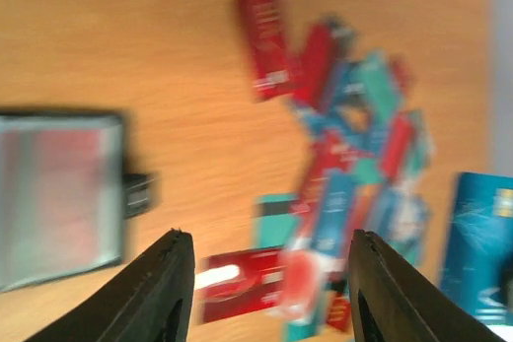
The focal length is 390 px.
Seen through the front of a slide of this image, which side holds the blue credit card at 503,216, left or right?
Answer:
Right
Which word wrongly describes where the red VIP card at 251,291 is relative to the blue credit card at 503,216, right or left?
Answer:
Right
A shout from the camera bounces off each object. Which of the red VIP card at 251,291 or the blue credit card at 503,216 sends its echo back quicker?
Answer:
The blue credit card
